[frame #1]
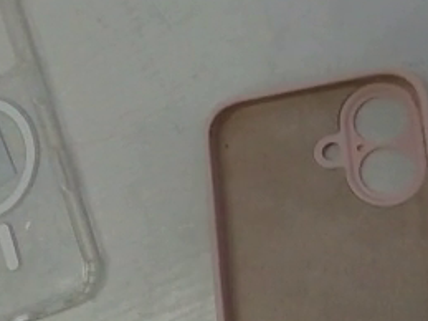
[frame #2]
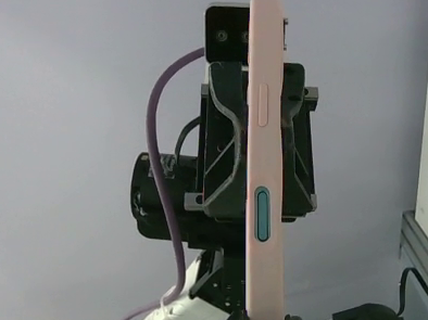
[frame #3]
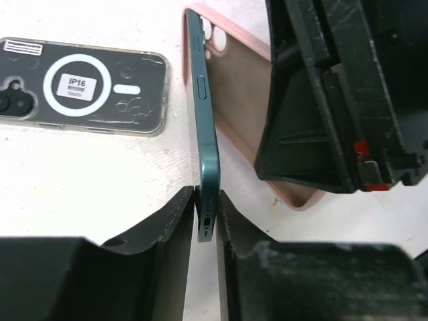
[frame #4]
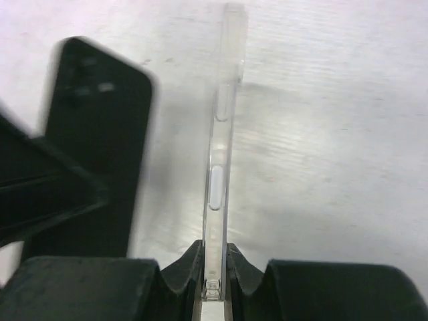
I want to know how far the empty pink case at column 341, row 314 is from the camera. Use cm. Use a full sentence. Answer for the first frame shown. Along the camera's viewing axis, the empty pink case at column 341, row 314 is 21.9 cm out.
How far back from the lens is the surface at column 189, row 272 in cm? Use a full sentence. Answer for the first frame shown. The surface at column 189, row 272 lies at roughly 23.4 cm from the camera.
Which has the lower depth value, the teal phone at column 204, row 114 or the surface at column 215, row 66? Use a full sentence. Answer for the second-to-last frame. Out of the teal phone at column 204, row 114 and the surface at column 215, row 66, closest to the camera is the teal phone at column 204, row 114.
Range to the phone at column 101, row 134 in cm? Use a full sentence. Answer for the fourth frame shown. The distance between the lens and the phone at column 101, row 134 is 16.2 cm.
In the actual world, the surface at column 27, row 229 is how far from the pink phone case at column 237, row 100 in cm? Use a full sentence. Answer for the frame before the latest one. From the surface at column 27, row 229 to the pink phone case at column 237, row 100 it is 19.5 cm.
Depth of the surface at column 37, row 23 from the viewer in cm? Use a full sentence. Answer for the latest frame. The surface at column 37, row 23 is at a depth of 29.5 cm.
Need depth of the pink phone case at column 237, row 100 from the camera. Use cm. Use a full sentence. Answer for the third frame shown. In camera coordinates, the pink phone case at column 237, row 100 has a depth of 18.1 cm.
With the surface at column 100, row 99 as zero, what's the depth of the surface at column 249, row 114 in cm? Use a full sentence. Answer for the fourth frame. Measured from the camera, the surface at column 249, row 114 sits behind the surface at column 100, row 99 by 5.4 cm.
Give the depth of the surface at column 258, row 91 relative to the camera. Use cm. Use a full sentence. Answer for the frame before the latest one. Along the camera's viewing axis, the surface at column 258, row 91 is 16.1 cm out.
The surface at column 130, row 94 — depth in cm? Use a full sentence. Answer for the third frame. The surface at column 130, row 94 has a depth from the camera of 22.3 cm.
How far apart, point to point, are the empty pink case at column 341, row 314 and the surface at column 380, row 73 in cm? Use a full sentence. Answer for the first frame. Taking depth into account, the empty pink case at column 341, row 314 and the surface at column 380, row 73 are 7.7 cm apart.
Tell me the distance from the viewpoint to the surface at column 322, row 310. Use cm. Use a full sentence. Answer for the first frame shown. The range from the camera to the surface at column 322, row 310 is 22.0 cm.
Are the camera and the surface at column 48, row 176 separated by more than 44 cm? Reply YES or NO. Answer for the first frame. NO
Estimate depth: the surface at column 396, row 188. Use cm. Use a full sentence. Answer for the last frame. In camera coordinates, the surface at column 396, row 188 has a depth of 17.9 cm.
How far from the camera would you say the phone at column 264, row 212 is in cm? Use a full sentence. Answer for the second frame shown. The scene depth at the phone at column 264, row 212 is 14.1 cm.
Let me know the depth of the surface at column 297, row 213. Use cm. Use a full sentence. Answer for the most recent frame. From where the picture was taken, the surface at column 297, row 213 is about 19.5 cm away.
